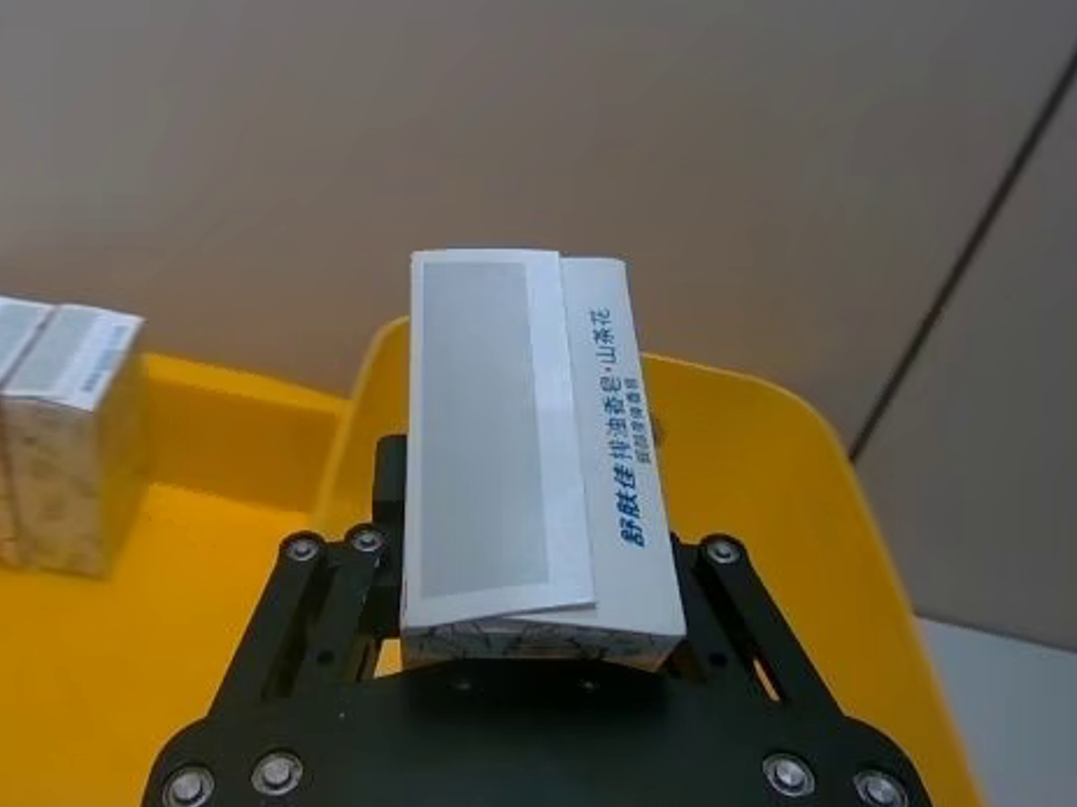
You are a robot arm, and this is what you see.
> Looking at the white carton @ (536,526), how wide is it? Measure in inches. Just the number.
1.4
